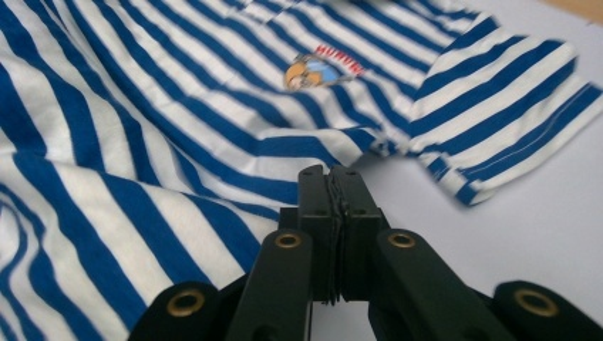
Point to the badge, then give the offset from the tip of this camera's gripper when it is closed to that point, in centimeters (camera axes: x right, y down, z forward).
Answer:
(323, 67), offset (0.4, -6.5, 6.2)

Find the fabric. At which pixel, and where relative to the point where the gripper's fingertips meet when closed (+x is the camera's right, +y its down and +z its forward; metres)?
(177,107), offset (-0.074, -0.040, 0.050)

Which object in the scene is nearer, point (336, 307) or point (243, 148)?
point (336, 307)

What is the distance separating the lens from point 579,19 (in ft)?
0.65

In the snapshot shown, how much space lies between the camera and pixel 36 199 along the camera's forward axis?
0.11 m

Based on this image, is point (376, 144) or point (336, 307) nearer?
point (336, 307)

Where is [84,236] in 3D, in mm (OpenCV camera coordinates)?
(-72, 22, 102)

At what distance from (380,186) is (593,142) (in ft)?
0.37

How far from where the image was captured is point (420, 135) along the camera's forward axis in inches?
5.99

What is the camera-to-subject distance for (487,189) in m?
0.14

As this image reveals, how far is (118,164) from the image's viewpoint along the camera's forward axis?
128mm

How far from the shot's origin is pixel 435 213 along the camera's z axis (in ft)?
0.44

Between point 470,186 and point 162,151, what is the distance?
140 millimetres

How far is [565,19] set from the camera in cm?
19.9

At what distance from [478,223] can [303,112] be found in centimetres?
9.4

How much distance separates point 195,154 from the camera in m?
0.15

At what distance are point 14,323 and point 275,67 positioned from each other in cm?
15.1

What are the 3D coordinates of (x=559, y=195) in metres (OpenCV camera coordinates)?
(0.117, 0.011, 0.139)

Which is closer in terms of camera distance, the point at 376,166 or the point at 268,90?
the point at 376,166
